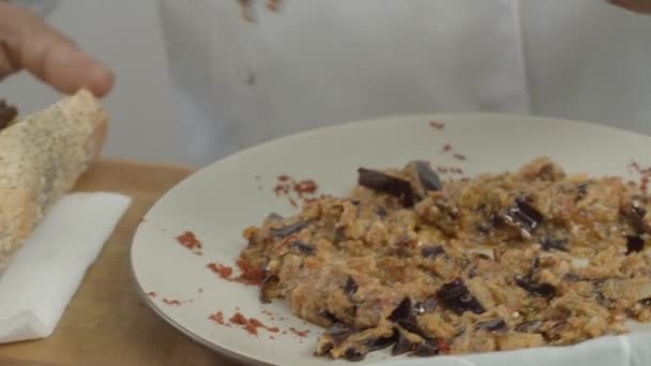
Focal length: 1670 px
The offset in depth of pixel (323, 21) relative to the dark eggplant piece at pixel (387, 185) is 132 mm.
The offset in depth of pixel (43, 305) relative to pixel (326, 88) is -194 mm.
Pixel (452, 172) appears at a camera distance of 748 mm.
